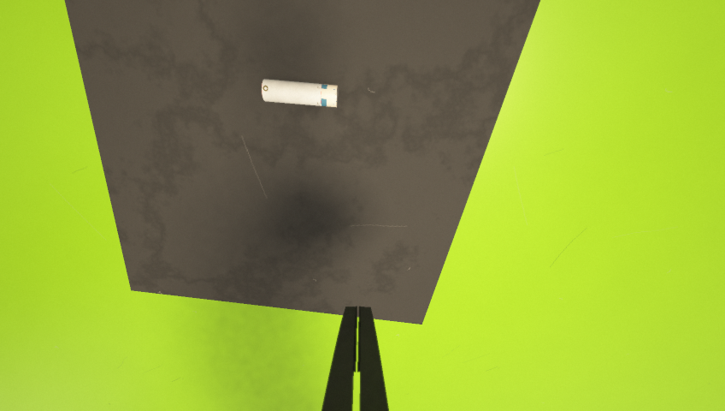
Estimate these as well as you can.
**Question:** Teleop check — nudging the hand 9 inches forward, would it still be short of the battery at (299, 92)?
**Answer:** no

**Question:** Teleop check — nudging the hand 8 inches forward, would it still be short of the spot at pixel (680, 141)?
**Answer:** no

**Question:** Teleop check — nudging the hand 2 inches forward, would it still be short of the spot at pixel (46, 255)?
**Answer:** yes

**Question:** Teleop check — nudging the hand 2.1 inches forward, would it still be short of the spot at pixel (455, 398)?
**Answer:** yes

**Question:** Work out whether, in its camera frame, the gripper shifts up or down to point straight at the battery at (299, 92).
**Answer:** up

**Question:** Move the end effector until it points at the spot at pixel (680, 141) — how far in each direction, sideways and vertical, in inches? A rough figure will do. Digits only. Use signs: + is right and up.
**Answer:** [10, 3]

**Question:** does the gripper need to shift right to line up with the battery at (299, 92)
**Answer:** no

